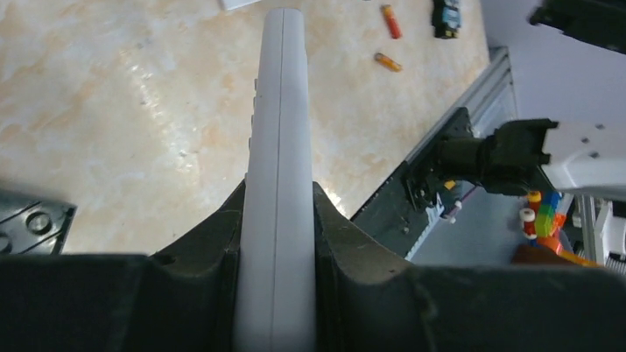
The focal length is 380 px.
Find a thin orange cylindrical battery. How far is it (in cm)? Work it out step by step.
Pixel: (388, 12)
Edges: (384, 5), (398, 38)
Apparent span = √((398 - 384)² + (38 - 5)²) = 36 px
Physical span ≈ 4.4 cm
Distance = focal length · physical span / apparent span = 380 · 4.4 / 36 = 46.4 cm
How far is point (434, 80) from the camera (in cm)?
54.8
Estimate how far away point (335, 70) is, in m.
0.408
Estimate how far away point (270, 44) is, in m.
0.131
